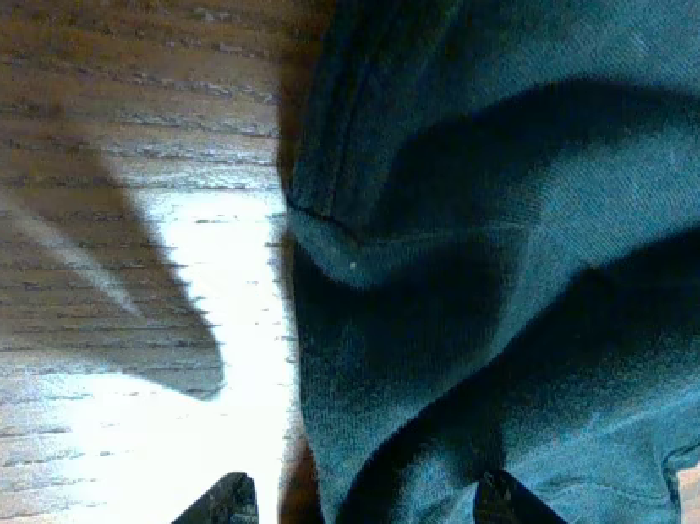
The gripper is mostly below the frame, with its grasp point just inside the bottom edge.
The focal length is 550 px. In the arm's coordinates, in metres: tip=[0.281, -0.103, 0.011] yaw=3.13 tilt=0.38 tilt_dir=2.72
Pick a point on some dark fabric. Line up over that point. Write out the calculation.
Dark fabric: pixel (597, 193)
Where the gripper would land: (340, 444)
Gap right in the image ≈ 0.048 m
Gap up in the image ≈ 0.045 m
Image right, in the arm's axes = (cos(yaw), sin(yaw)) = (cos(3.13), sin(3.13)) = (-1.000, 0.012)
Image up, in the arm's axes = (-sin(yaw), cos(yaw)) = (-0.012, -1.000)
Move = gap right × image right + gap up × image up = 0.048 × (-1.000, 0.012) + 0.045 × (-0.012, -1.000) = (-0.049, -0.044) m
New position = tip + move = (0.281, -0.103) + (-0.049, -0.044) = (0.232, -0.147) m
Length of the move = √((-0.049)² + (-0.044)²) = 0.066 m
Already lined up (within 0.02 m)? 0.066 ≥ 0.02, so no
